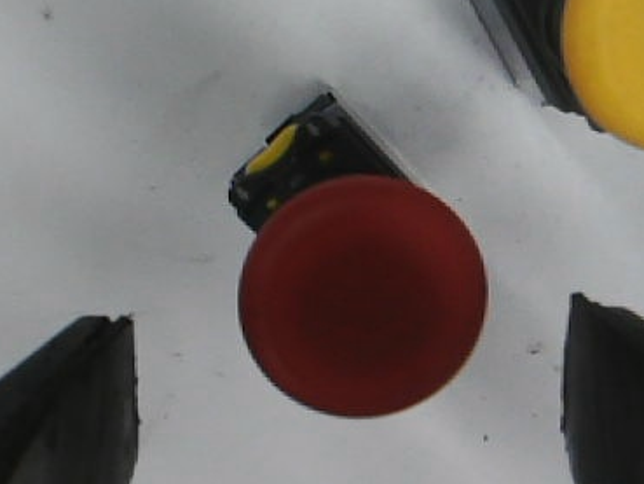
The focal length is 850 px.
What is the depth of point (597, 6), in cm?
12.3
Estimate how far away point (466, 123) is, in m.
0.204
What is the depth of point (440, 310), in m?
0.130
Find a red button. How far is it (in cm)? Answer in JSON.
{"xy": [365, 278], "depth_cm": 12.8}
